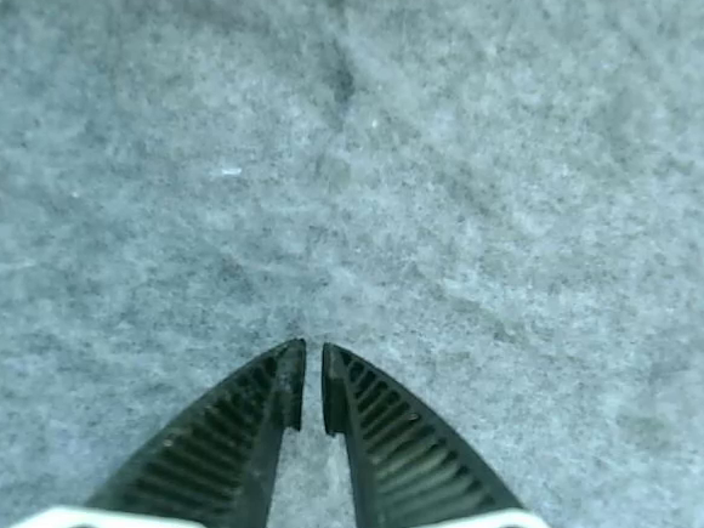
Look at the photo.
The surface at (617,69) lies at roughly 14.6 centimetres from the camera.
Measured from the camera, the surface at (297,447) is 12.9 centimetres away.
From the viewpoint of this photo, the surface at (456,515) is 7.9 centimetres away.
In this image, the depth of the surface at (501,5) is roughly 14.5 centimetres.
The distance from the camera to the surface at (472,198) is 13.9 centimetres.
